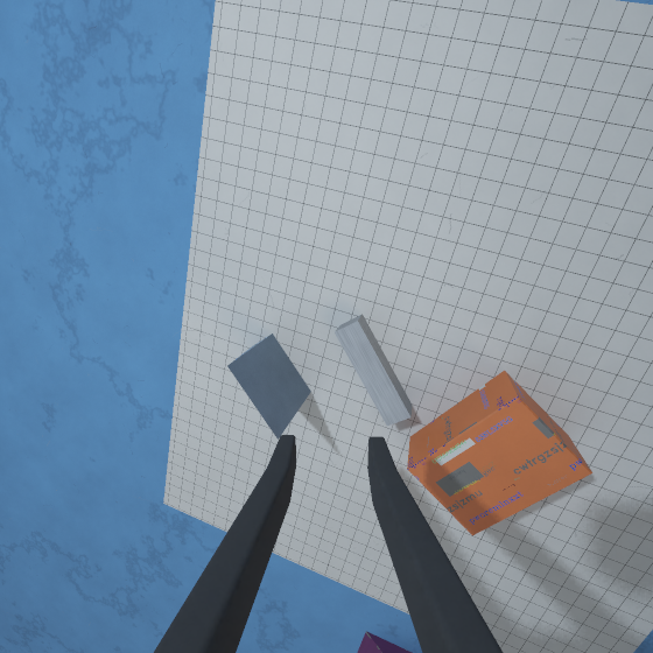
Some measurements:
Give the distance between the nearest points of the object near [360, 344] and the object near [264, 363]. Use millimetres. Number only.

45

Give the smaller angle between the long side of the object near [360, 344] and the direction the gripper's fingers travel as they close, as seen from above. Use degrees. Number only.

59

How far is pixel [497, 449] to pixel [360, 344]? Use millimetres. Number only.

97

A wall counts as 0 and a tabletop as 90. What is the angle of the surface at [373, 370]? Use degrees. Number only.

90

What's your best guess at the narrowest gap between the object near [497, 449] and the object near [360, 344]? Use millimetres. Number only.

17

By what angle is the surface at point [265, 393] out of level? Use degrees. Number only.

90

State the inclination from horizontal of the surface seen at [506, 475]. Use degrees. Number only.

0

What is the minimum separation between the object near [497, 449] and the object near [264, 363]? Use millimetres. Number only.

77

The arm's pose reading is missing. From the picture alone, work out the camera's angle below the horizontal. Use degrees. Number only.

68

